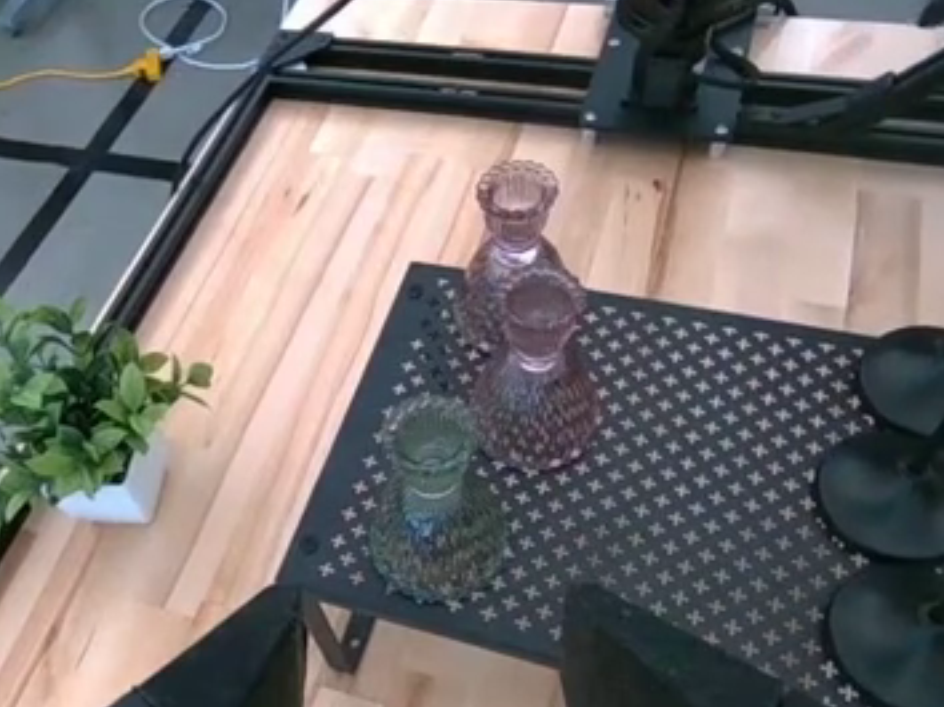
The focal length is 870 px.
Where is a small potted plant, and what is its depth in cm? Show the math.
Location: (70, 398)
Opposite edges: (12, 518), (94, 327)
Apparent span = sqrt((94 - 12)**2 + (518 - 327)**2) = 208 px
Physical span ~ 12.9 cm
Depth = focal length * physical span / apparent span = 870 * 12.9 / 208 = 54.0 cm
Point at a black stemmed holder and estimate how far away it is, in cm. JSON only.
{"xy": [900, 505], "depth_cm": 39.2}
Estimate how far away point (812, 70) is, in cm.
74.8
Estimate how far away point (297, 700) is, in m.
0.097
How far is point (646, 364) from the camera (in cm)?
45.7
